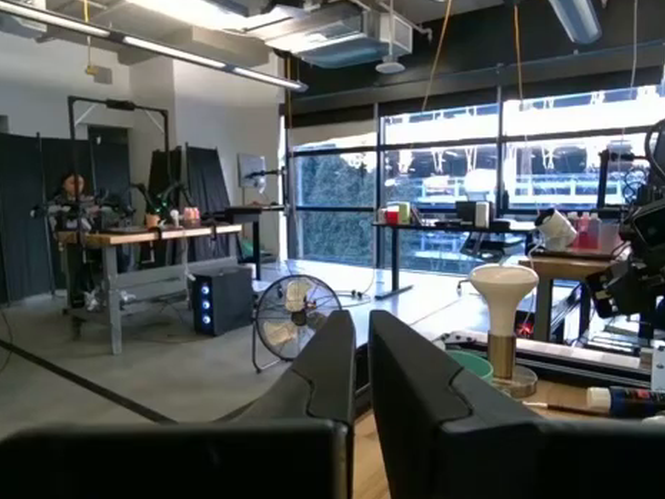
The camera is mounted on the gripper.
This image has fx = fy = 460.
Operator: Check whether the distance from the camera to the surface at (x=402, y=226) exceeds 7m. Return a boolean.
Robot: false
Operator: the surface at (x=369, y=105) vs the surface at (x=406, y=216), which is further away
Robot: the surface at (x=369, y=105)
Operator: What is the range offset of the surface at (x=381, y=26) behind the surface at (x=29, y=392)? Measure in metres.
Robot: 1.83m
